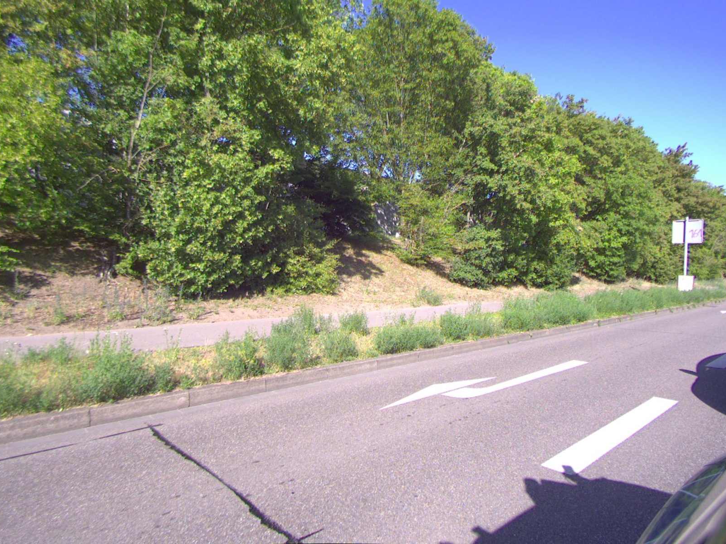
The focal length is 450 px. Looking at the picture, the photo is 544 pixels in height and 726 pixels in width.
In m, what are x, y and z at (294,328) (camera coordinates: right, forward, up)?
(-1.09, 7.11, -0.87)

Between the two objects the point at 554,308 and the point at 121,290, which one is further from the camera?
the point at 554,308

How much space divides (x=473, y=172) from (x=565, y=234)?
7109 millimetres

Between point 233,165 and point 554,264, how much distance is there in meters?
17.1

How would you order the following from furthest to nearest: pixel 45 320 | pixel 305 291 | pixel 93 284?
1. pixel 305 291
2. pixel 93 284
3. pixel 45 320

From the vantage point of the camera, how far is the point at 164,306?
9223 mm

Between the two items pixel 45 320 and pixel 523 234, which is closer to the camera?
pixel 45 320

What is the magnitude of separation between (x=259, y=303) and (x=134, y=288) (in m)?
2.85

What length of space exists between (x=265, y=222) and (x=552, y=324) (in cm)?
745

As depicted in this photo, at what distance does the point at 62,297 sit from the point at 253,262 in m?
4.14

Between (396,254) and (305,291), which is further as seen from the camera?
(396,254)

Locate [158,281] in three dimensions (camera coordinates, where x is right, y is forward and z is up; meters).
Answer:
(-4.91, 10.51, -0.22)

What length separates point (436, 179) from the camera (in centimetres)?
2281

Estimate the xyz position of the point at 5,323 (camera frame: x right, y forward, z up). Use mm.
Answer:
(-6028, 7188, -847)

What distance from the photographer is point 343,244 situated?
17.8 meters

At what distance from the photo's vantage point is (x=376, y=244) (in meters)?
19.8

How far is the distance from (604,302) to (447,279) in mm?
5616

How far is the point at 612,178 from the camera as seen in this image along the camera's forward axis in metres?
27.1

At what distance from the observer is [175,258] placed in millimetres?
10426

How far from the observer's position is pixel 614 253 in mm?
29009

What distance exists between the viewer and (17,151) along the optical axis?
744 centimetres

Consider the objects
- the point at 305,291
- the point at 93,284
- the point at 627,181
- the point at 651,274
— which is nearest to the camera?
the point at 93,284

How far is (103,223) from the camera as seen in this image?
990cm
